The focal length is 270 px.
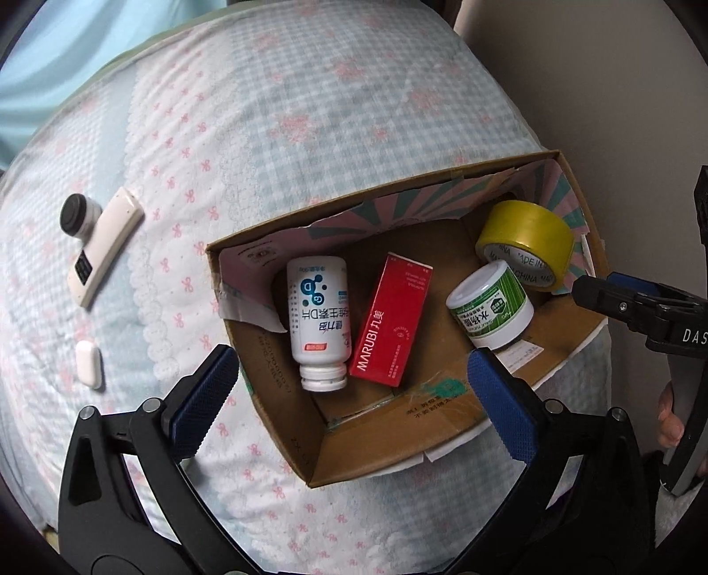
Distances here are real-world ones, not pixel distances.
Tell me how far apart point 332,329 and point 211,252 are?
10.2 cm

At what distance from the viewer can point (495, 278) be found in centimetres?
20.1

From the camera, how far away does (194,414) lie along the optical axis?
0.238 ft

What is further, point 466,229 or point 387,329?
point 466,229

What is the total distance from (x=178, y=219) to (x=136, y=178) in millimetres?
103

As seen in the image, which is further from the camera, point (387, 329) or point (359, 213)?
point (387, 329)

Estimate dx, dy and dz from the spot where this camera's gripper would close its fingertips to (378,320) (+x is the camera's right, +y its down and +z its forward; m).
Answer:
(0.018, 0.004, 0.081)

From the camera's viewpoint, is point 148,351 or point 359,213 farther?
point 148,351

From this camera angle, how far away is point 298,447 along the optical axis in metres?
0.153

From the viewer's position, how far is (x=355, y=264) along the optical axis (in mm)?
251

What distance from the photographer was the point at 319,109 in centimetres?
27.7

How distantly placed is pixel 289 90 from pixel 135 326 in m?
0.333

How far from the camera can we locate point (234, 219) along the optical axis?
9.95 inches

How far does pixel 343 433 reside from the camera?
199mm

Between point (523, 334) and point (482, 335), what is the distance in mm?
53

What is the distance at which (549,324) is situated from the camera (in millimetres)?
212

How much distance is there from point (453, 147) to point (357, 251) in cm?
17.6

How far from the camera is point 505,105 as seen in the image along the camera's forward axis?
0.303 m

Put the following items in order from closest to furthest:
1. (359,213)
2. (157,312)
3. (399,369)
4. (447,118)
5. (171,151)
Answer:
1. (359,213)
2. (399,369)
3. (157,312)
4. (171,151)
5. (447,118)

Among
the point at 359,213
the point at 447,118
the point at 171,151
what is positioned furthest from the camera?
the point at 447,118

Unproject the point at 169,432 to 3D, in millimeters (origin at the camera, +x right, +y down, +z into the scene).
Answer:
(-57, 49, 58)

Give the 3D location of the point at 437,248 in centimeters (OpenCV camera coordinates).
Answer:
(8.2, -2.2, 26.4)

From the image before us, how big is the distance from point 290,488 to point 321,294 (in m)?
0.219

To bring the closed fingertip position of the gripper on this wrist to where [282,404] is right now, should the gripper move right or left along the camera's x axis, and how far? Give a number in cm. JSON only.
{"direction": "left", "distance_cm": 4.9}

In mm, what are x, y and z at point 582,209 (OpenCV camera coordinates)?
(217, -58, 187)

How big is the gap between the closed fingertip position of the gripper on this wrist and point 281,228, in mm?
84

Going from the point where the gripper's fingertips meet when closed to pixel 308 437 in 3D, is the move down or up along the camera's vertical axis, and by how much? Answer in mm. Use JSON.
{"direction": "down", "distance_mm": 90}
